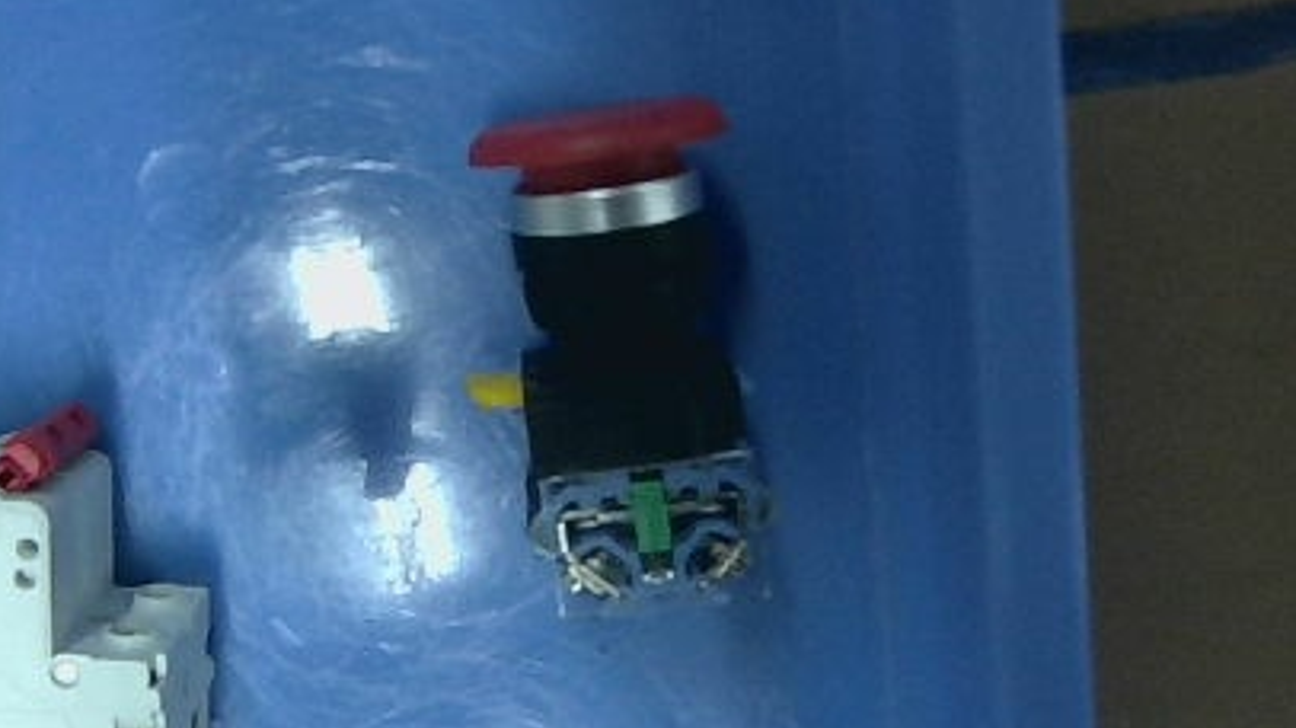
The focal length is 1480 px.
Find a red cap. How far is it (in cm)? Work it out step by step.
Pixel: (614, 145)
Endpoints: (478, 168), (730, 127)
Span in pixels = √((730 - 478)² + (168 - 127)²) = 255 px
True span ≈ 3.6 cm
Depth = focal length × true span / span in pixels = 1480 × 3.6 / 255 = 20.9 cm
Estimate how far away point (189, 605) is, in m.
0.24
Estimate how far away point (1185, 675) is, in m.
0.25
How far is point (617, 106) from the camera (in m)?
0.22
